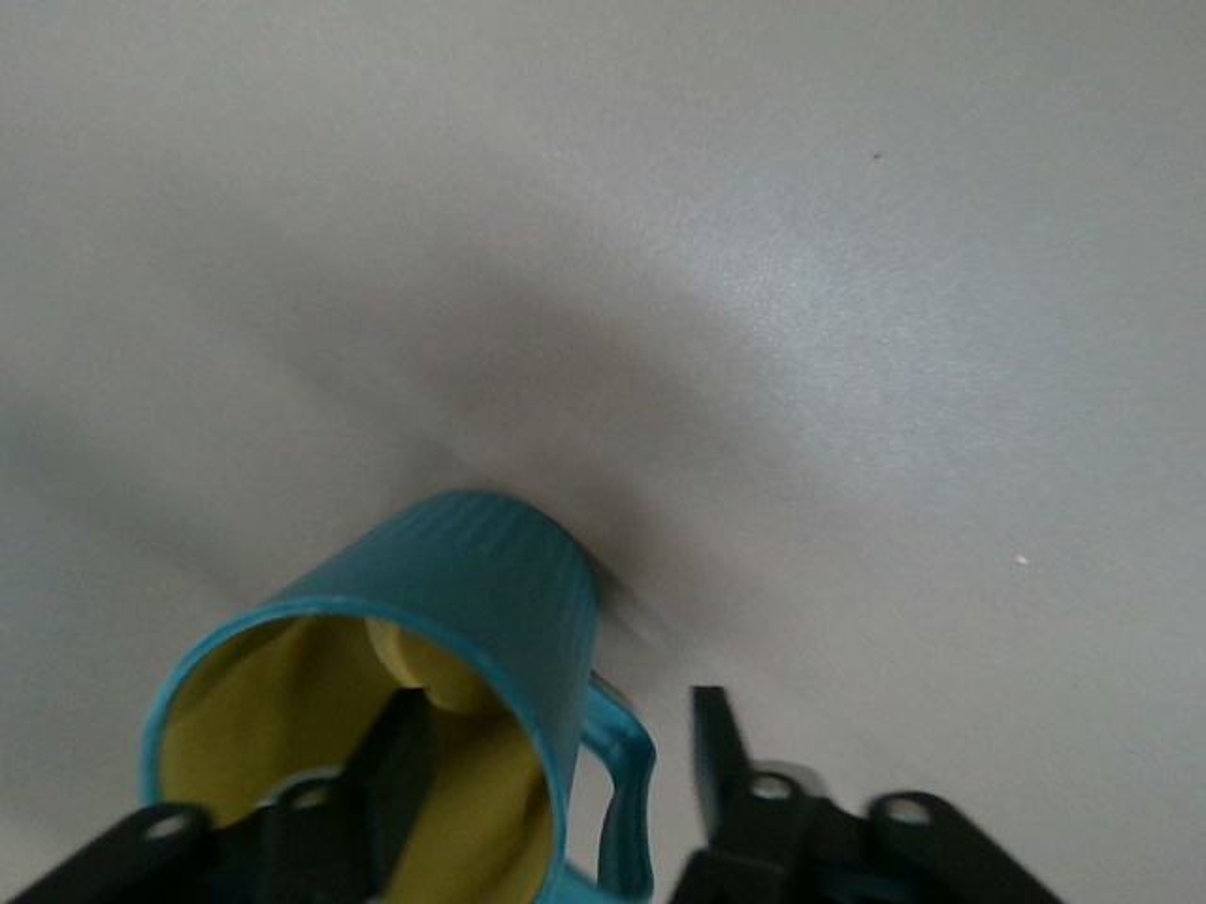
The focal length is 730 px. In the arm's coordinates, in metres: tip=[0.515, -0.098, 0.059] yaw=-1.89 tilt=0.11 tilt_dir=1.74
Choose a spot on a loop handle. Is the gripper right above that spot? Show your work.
Loop handle: at (622, 793)
Going straight down, the gripper lands at: (568, 688)
Error right in the image ≈ 0.012 m
Error up in the image ≈ -0.034 m
Image right, in the arm's axes = (cos(yaw), sin(yaw)) = (cos(-1.89), sin(-1.89)) = (-0.314, -0.949)
Image up, in the arm's axes = (-sin(yaw), cos(yaw)) = (0.949, -0.314)
Move = error right * image right + error up * image up = 0.012 * (-0.314, -0.949) + (-0.034) * (0.949, -0.314) = (-0.036, -0.001) m
New position = tip + move = (0.515, -0.098) + (-0.036, -0.001) = (0.479, -0.099) m
Distance to move = sqrt((-0.036)^2 + (-0.001)^2) = 0.036 m
Lined up (within 0.02 m)? 0.036 >= 0.02, so no
